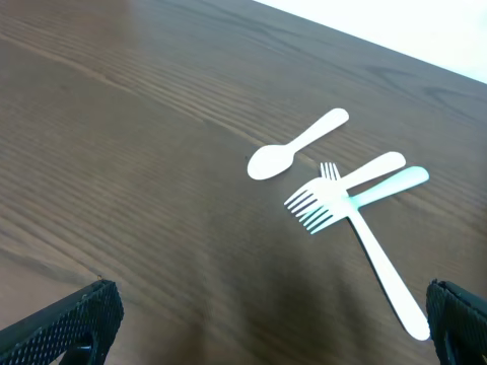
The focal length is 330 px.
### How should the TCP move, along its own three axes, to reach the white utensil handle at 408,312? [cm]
Right 10.1 centimetres, down 11.7 centimetres, forward 10.1 centimetres.

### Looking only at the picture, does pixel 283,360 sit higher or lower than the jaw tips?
Lower.

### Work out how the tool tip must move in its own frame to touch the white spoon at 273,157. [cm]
Right 0.3 centimetres, down 4.4 centimetres, forward 22.1 centimetres.

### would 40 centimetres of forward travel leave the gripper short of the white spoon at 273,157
No.

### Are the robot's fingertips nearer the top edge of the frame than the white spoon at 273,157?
No.

